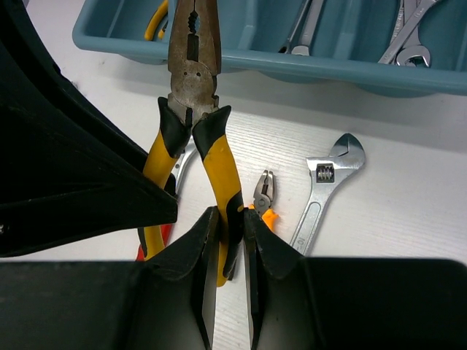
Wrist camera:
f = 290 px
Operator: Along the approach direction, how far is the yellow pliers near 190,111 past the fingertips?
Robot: Along the gripper's pointing direction, the yellow pliers near 190,111 lies ahead of the fingertips by 0.8 inches.
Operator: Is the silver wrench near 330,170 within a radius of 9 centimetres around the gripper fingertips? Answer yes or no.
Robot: no
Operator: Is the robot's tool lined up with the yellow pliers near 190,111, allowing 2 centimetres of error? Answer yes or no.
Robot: no
